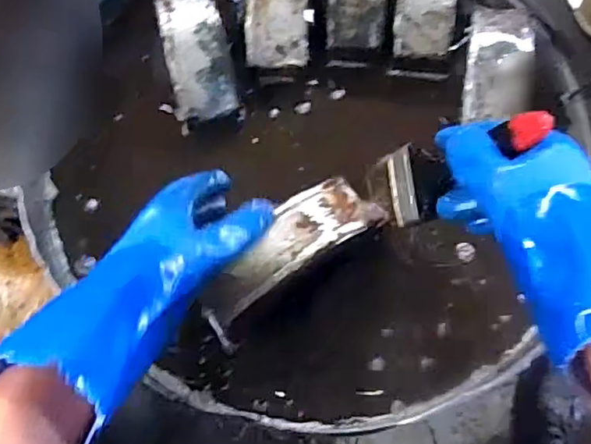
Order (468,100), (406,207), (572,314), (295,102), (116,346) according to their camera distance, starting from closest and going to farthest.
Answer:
(572,314) < (116,346) < (406,207) < (468,100) < (295,102)

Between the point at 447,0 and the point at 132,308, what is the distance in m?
0.443

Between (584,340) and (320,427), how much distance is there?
270 mm

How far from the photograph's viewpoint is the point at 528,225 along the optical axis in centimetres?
36.1

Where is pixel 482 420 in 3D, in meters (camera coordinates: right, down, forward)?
(0.256, 0.271, 0.810)

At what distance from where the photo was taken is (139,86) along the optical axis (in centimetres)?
63.7

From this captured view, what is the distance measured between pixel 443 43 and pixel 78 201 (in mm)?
409

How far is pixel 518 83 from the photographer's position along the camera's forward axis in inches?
22.41

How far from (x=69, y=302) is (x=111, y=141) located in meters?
0.301

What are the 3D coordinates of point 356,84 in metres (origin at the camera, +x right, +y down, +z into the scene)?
(0.067, -0.151, 0.637)

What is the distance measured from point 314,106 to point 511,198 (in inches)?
11.69

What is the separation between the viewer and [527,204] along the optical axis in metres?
0.365

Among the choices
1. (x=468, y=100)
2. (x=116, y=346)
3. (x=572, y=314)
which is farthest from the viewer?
(x=468, y=100)

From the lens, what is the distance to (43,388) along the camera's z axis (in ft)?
1.099

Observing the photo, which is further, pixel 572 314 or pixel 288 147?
pixel 288 147

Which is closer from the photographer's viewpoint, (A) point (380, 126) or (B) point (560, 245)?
(B) point (560, 245)

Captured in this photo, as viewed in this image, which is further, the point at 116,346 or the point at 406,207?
the point at 406,207

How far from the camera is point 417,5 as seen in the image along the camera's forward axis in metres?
0.599

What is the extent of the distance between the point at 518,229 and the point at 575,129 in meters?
0.321

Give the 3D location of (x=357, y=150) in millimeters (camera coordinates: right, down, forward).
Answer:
(65, -76, 613)

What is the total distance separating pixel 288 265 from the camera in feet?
1.635

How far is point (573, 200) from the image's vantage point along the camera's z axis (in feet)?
1.170

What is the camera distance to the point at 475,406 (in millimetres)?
813
